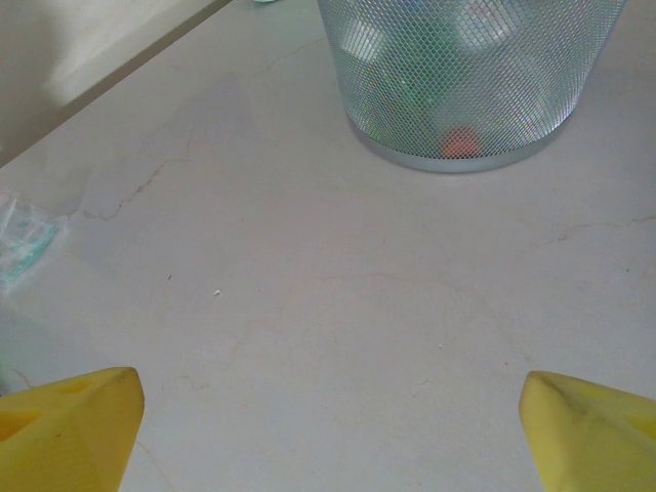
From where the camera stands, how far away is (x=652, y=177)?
30.0 centimetres

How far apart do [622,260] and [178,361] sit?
31.9 centimetres

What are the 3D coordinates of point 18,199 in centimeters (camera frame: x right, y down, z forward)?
(-33.0, -5.0, 42.8)

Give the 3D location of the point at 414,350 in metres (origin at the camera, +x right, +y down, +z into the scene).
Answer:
(0.058, 0.069, 0.266)

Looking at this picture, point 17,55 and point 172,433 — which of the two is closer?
point 172,433

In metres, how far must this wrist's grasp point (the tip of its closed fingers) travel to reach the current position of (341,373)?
0.180

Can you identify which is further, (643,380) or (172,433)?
(172,433)

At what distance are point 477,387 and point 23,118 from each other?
0.621 m

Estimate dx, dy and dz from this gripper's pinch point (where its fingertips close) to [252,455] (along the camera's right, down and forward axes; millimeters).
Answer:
(-47, 97, 155)

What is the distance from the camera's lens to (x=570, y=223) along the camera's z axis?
0.961ft

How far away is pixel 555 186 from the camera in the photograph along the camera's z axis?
0.313 metres

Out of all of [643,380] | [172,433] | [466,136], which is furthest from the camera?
[466,136]

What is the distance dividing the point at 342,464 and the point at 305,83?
37.9cm

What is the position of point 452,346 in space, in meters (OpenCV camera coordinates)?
(0.082, 0.066, 0.262)

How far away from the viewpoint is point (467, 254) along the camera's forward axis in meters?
0.296

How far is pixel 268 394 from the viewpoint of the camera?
0.268 metres

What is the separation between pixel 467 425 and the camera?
0.235m

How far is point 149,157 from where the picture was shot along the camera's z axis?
0.432 meters

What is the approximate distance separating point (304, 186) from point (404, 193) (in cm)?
8.9

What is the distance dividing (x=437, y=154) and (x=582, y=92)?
0.529 ft

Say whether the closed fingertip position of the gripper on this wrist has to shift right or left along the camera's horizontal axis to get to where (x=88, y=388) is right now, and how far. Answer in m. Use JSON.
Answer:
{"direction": "left", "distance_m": 0.048}

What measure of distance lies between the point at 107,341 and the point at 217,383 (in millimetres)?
106

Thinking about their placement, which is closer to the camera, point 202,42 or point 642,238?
point 642,238

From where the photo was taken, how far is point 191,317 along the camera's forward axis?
31.2cm

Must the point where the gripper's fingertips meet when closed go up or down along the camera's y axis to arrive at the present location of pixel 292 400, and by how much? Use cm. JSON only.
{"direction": "down", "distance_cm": 6.7}

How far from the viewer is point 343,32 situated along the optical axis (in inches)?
11.04

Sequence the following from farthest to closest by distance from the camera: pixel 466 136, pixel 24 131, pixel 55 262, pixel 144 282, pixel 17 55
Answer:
pixel 24 131 > pixel 17 55 > pixel 55 262 > pixel 144 282 > pixel 466 136
